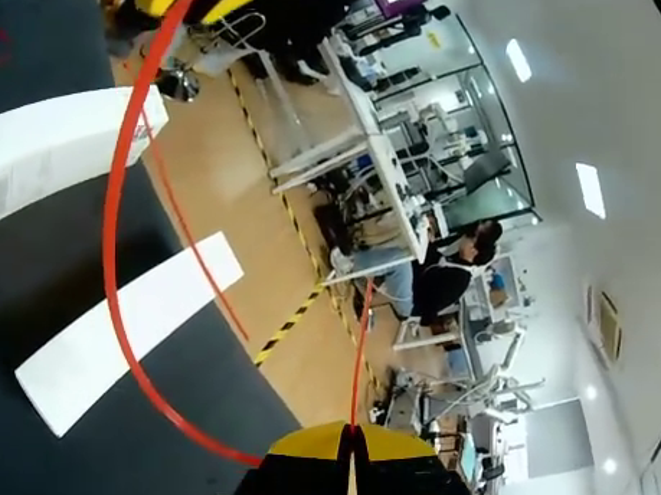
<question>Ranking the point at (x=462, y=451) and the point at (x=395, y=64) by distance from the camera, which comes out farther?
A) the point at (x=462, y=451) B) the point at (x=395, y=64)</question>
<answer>B) the point at (x=395, y=64)</answer>
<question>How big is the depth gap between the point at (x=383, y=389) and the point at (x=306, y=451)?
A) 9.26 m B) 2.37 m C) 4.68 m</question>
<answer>B) 2.37 m</answer>
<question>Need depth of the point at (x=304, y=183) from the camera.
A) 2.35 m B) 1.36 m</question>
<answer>A) 2.35 m</answer>
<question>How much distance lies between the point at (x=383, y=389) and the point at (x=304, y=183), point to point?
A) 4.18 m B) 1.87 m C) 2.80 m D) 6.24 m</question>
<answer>B) 1.87 m</answer>
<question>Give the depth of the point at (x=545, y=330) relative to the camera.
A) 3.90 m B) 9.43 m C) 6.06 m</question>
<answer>A) 3.90 m</answer>
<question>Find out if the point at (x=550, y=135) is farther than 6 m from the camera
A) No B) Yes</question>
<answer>A) No</answer>
